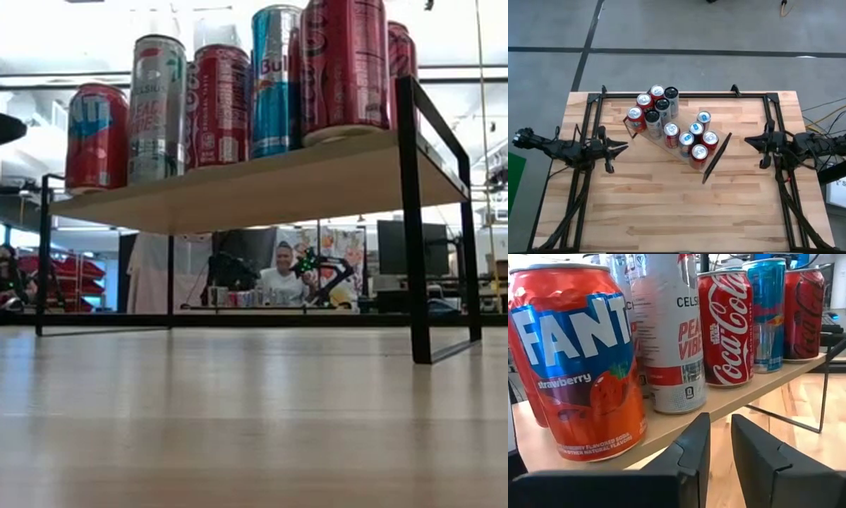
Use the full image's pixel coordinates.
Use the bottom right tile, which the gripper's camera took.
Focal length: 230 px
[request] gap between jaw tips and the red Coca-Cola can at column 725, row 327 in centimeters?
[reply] 14.2
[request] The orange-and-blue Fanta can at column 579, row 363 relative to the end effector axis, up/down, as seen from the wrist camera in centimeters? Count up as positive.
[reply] +2.2
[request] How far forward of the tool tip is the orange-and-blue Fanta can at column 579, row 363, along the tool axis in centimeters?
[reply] 2.9
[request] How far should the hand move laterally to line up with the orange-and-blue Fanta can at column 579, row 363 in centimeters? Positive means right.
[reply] -7.9
